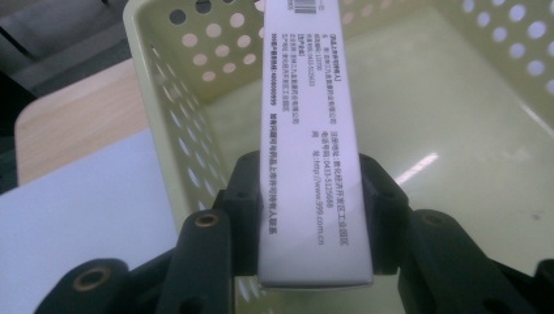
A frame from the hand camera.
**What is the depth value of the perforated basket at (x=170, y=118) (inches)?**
4.8 in.

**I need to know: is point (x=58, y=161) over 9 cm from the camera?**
Yep.

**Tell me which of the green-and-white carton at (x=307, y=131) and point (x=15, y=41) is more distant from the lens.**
Point (x=15, y=41).

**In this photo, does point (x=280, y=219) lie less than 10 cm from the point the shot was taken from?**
Yep.

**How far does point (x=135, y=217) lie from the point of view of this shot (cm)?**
18.3 cm.

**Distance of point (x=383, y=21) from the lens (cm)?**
21.1 cm.

